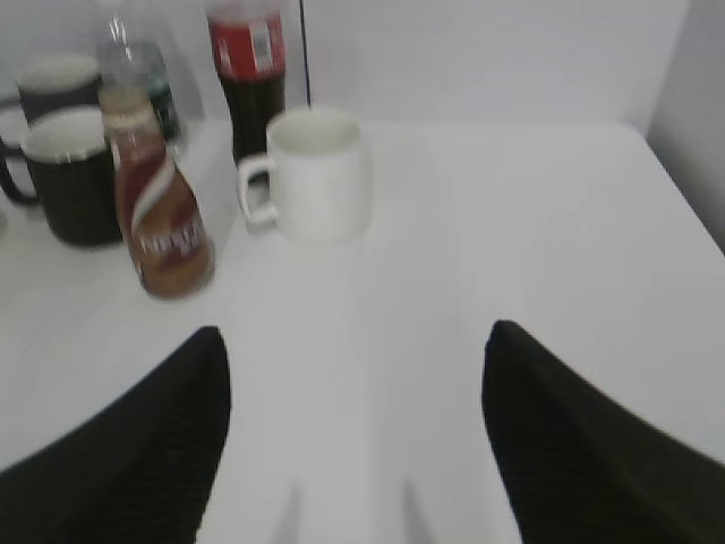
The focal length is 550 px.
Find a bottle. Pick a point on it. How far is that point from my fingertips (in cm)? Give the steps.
Where the fingertips would meet: pixel (359, 368), depth ≈ 12.1 cm
Bottle: pixel (160, 220), depth ≈ 37.1 cm
Forward = object depth − fingertip depth = 37.1 − 12.1 = 25.0 cm
Right of the fingertips ≈ -13.5 cm
Down from the fingertips ≈ -4.6 cm
Straight-line distance = √(forward² + right² + down²) = √(25.0² + (-13.5)² + (-4.6)²) = 28.8 cm
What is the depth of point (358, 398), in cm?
35.7
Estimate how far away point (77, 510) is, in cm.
6.1
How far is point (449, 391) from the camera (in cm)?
36.0
